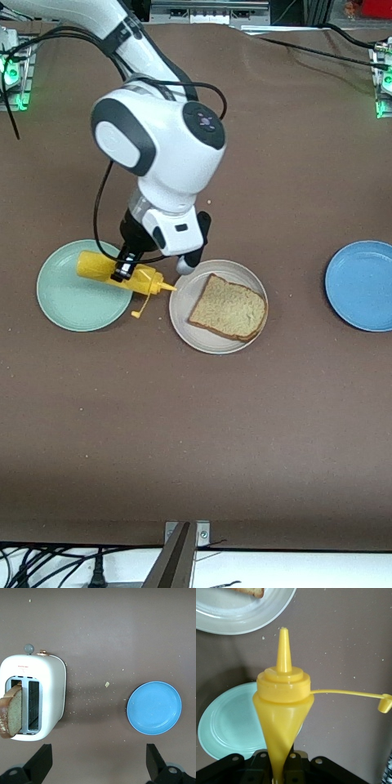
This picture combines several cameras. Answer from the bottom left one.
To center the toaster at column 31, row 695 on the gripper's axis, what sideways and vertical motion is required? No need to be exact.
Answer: left by 19 centimeters, up by 2 centimeters
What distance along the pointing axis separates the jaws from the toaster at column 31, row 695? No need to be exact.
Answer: 25 centimeters
